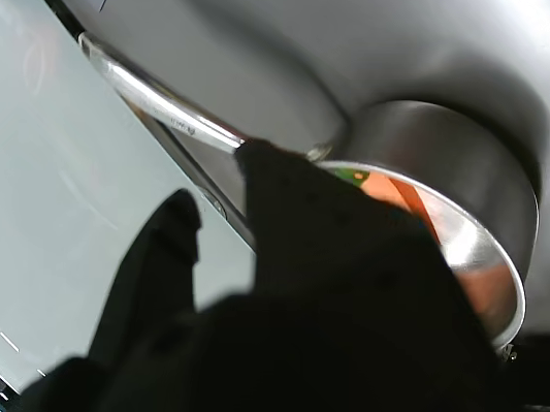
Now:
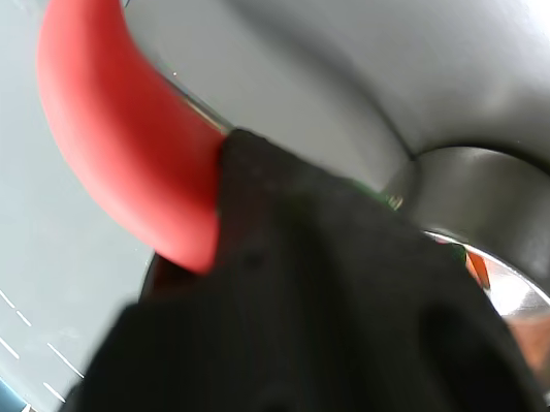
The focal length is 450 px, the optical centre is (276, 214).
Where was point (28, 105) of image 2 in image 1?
[11, 106]
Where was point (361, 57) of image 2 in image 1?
[294, 35]
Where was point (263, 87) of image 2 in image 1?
[216, 75]
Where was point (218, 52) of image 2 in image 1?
[176, 47]
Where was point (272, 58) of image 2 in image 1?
[222, 47]
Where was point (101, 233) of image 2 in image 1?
[78, 221]
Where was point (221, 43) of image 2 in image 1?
[178, 39]
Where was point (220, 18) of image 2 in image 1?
[176, 16]
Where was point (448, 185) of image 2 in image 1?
[371, 130]
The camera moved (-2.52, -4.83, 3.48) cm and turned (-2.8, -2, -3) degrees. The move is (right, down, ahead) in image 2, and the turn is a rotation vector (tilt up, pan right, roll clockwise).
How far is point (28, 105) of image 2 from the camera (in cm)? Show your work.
In image 1: (11, 106)
Lens distortion: too large to triangulate
Depth ~ 40.3 cm
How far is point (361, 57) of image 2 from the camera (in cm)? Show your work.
In image 1: (294, 35)
Lens distortion: too large to triangulate
Depth ~ 28.7 cm
